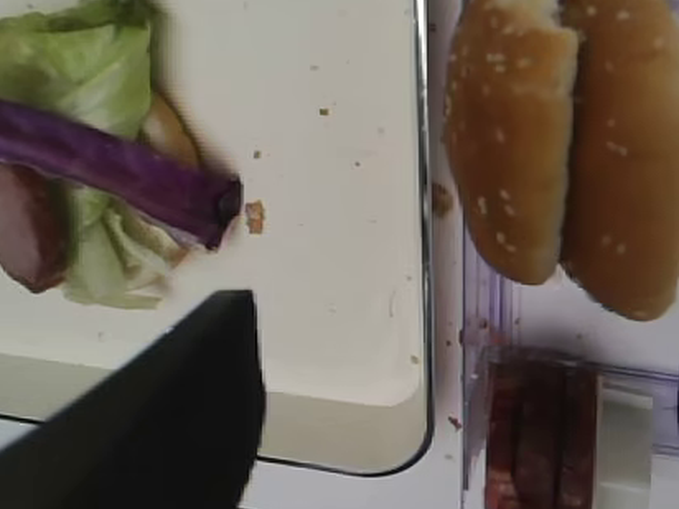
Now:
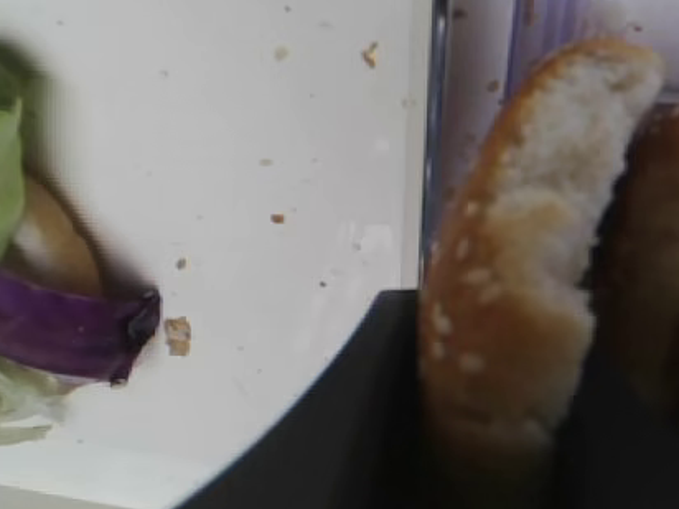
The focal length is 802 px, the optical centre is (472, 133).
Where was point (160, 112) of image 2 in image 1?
[241, 35]
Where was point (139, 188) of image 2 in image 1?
[227, 95]
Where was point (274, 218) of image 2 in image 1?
[321, 111]
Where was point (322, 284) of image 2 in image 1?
[356, 164]
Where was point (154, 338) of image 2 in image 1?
[237, 217]
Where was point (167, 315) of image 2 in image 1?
[246, 200]
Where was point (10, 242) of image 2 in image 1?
[141, 128]
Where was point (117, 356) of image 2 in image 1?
[212, 224]
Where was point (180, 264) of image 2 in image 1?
[256, 155]
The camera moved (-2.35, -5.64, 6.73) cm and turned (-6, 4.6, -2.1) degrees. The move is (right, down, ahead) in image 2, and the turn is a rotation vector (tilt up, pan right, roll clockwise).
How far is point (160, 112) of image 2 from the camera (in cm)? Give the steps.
Same point in image 1: (241, 35)
Lens distortion: small
Corrected for the turn = (241, 35) rotated by (6, -4.6, 2.1) degrees = (170, -66)
Shift in y = -66 - 112 = -178 px
Pixels from centre = -66 - 133 = -199 px
Depth = (focal length * move down - pixels from centre * move ahead) / shift = (802 * (-5.64) - (-199) * 6.73) / (-178) = (-4523.28 - (-1339.27)) / (-178) = -3184.01 / (-178) = 17.9 cm
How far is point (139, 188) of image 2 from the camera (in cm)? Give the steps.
Same point in image 1: (227, 95)
Lens distortion: small
Corrected for the turn = (227, 95) rotated by (6, -4.6, 2.1) degrees = (155, -3)
Shift in y = -3 - 188 = -191 px
Pixels from centre = -3 - 133 = -136 px
Depth = (focal length * move down - pixels from centre * move ahead) / shift = (802 * (-5.64) - (-136) * 6.73) / (-191) = (-4523.28 - (-915.28)) / (-191) = -3608 / (-191) = 18.9 cm
